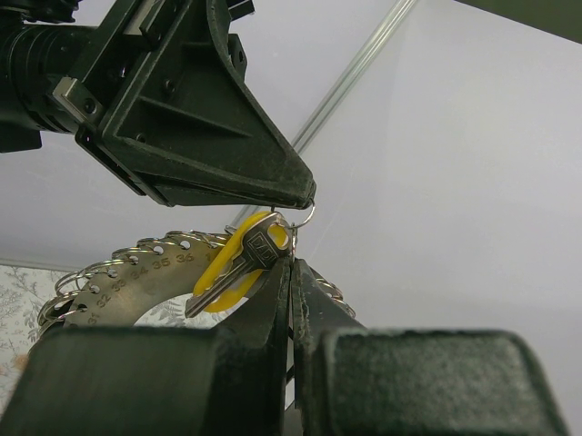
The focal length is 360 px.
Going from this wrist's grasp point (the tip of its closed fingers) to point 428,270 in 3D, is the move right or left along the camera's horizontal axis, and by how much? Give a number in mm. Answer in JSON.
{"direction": "right", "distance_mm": 265}

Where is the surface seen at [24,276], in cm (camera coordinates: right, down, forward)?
(-46.5, 9.4, 60.6)

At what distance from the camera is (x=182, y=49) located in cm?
15.9

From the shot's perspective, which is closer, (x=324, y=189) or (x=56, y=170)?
(x=56, y=170)

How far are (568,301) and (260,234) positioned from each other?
2.073 feet

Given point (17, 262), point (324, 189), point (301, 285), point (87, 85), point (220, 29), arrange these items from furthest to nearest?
point (324, 189) > point (17, 262) > point (220, 29) > point (87, 85) > point (301, 285)

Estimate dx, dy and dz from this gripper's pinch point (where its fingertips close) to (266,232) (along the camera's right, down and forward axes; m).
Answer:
(-0.011, -0.014, 0.000)

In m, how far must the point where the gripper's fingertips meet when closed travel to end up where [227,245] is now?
0.03

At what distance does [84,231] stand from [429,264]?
27.57 inches

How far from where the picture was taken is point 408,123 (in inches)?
30.95

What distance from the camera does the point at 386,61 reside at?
0.85 metres

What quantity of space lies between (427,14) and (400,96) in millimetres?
205

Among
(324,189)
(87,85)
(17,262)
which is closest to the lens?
(87,85)

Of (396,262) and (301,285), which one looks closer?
(301,285)

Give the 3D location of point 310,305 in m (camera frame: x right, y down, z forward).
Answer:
(0.004, 0.022, 0.094)

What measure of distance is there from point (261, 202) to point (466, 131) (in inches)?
27.54

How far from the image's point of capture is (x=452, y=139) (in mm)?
727

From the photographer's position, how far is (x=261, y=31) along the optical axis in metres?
0.70

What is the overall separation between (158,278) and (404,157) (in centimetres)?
70.8

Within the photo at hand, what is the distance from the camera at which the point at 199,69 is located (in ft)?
0.52

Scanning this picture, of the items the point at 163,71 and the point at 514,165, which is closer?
the point at 163,71

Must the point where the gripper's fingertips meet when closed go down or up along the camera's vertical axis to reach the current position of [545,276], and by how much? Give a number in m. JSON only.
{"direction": "down", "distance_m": 0.073}

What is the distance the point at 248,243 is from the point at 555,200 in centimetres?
65.6

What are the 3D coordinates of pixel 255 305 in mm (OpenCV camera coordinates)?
(-10, 22, 95)

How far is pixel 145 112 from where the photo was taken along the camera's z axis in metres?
0.15

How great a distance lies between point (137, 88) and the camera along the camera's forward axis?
0.471 ft

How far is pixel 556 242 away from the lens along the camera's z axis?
0.59 meters
